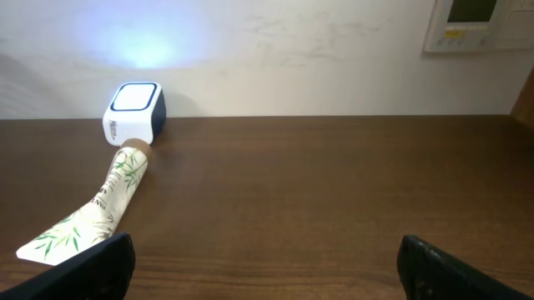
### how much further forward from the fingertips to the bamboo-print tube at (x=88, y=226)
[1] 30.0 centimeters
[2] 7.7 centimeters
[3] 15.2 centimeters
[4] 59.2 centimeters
[3]

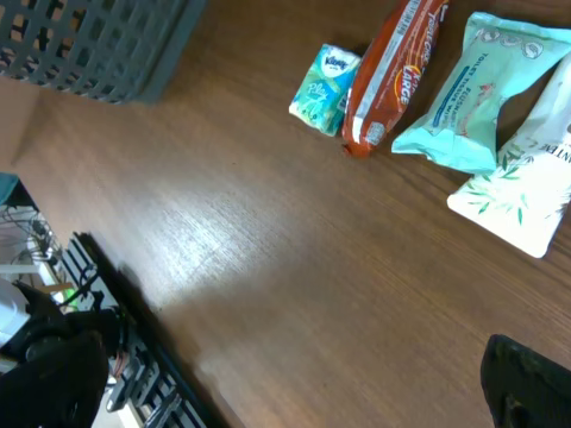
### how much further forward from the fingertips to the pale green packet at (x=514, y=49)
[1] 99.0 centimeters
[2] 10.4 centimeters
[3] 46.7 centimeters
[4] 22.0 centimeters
[4]

